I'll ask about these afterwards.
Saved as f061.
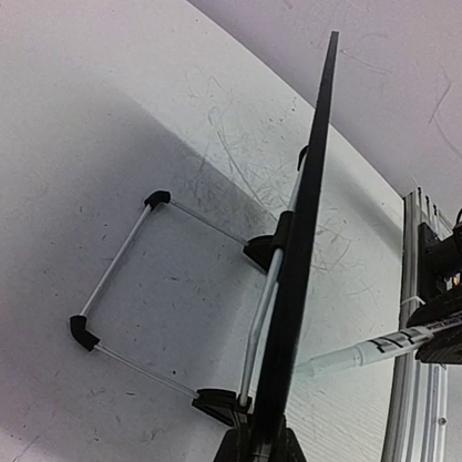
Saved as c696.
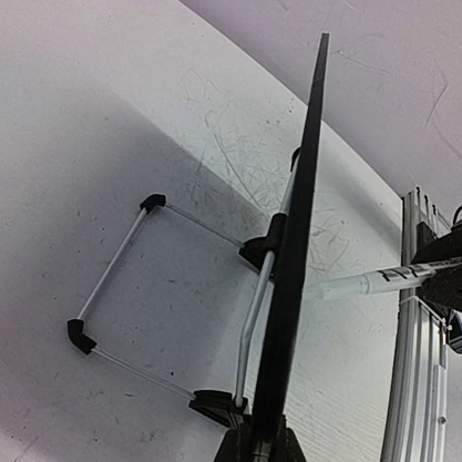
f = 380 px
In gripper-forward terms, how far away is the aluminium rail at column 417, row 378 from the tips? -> 25cm
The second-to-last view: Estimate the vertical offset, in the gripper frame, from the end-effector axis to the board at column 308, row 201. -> 6cm up
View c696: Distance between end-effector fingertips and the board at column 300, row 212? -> 6cm
